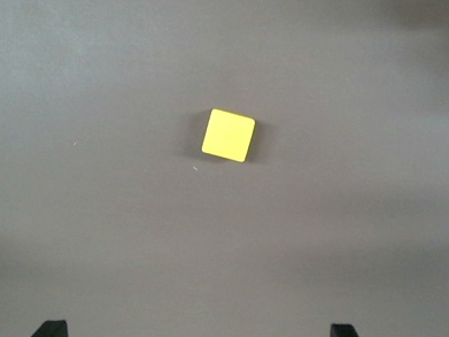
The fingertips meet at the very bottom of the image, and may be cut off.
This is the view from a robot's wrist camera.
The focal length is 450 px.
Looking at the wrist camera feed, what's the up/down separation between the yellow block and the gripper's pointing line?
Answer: Up by 6.2 cm
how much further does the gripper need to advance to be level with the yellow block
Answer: 34.3 cm
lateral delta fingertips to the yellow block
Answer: Right by 0.9 cm
